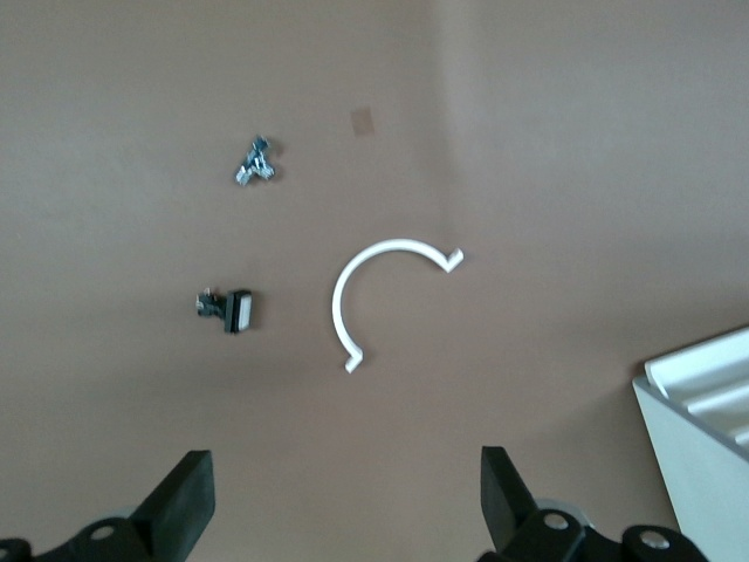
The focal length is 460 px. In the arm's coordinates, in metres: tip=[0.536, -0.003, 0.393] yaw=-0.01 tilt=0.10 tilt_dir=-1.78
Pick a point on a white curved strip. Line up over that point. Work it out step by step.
White curved strip: at (402, 245)
Where the gripper would land: (376, 276)
Gap right in the image ≈ 0.033 m
Gap up in the image ≈ 0.037 m
Image right, in the arm's axes = (cos(yaw), sin(yaw)) = (cos(-0.01), sin(-0.01)) = (1.000, -0.010)
Image up, in the arm's axes = (-sin(yaw), cos(yaw)) = (0.010, 1.000)
Move = gap right × image right + gap up × image up = 0.033 × (1.000, -0.010) + 0.037 × (0.010, 1.000) = (0.033, 0.037) m
Target = tip + move = (0.536, -0.003) + (0.033, 0.037) = (0.569, 0.034) m
Length of the move = √(0.033² + 0.037²) = 0.050 m
Already lined up (within 0.02 m)? 0.050 ≥ 0.02, so no
